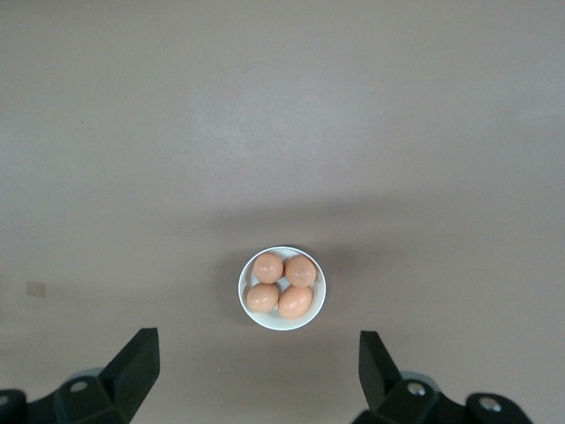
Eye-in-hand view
- Determine the physical width of the egg @ (295, 300). Use metres.
= 0.043
- Depth of the egg @ (295, 300) from the viewer (metres)?
= 0.467
- Does a 0.3 m opening suffice to grasp the bowl @ (269, 320) across its width? Write 1 for yes and 0 for no.
= 1
- How far off is the bowl @ (269, 320) from whoever took this picture (metres)?
= 0.483
